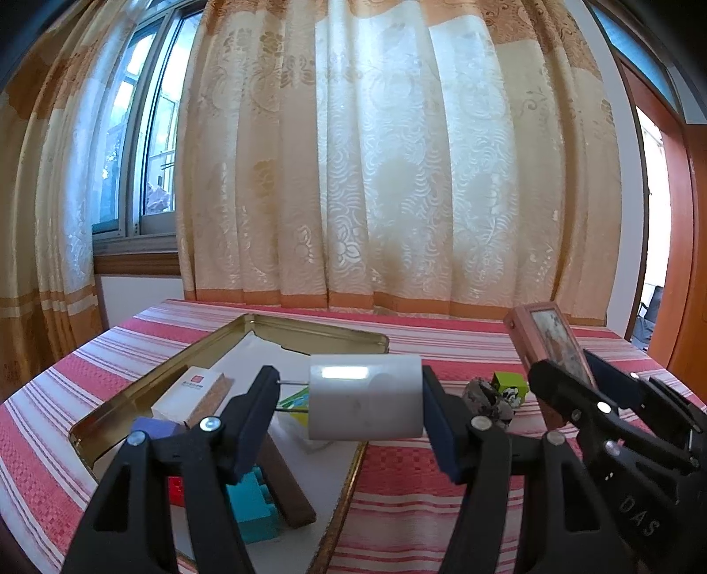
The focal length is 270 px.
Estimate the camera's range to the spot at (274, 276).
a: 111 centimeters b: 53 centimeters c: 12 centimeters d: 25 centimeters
b

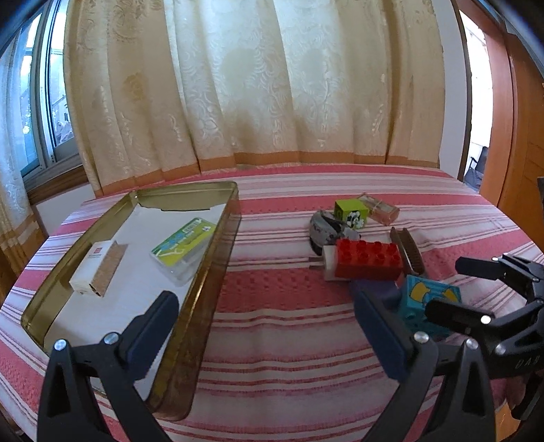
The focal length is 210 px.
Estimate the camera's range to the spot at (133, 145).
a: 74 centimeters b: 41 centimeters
b

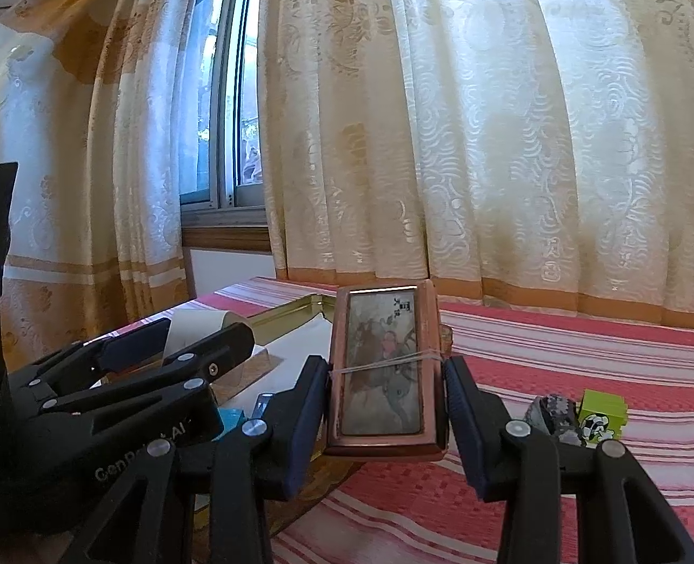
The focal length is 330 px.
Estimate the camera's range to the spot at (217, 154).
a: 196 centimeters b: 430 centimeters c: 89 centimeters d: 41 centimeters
c

